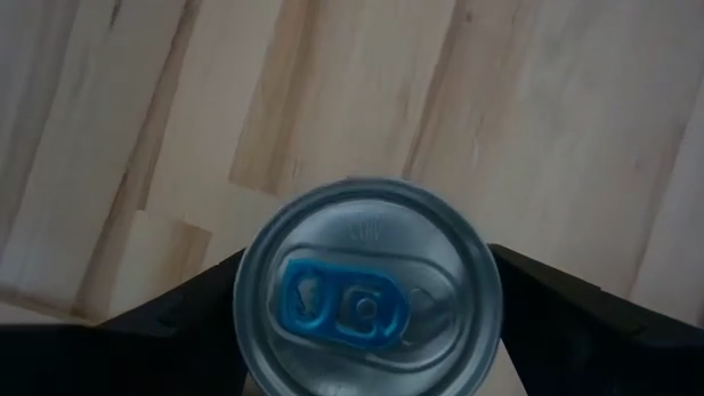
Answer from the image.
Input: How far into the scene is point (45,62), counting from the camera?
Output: Around 21.1 cm.
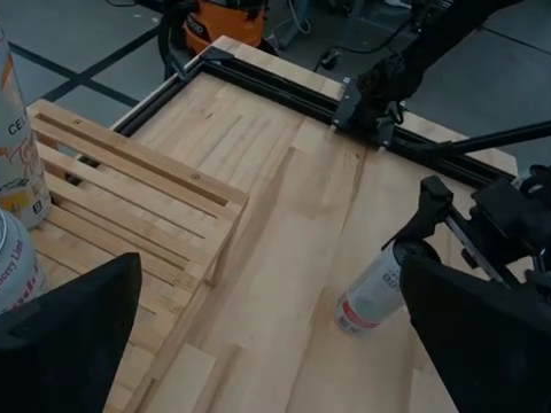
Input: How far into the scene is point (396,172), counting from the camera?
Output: Around 75.0 cm.
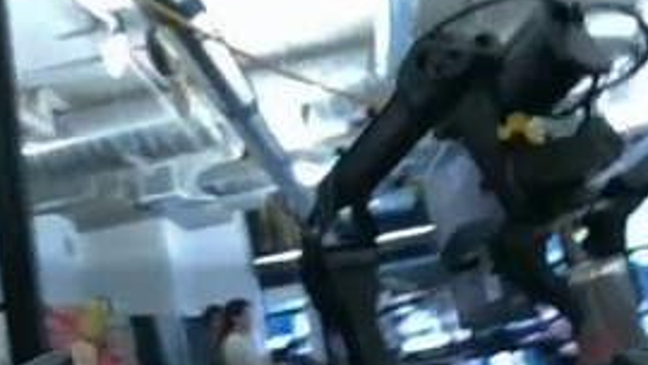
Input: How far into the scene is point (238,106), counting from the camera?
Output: Around 452.7 cm.
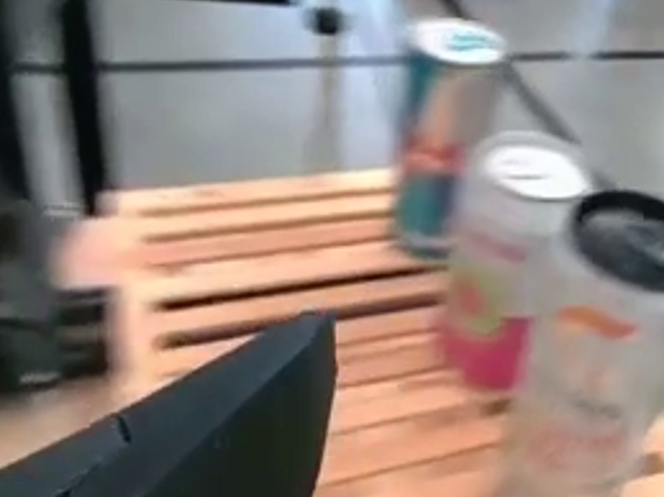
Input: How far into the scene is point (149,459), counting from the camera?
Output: Around 7.2 cm.
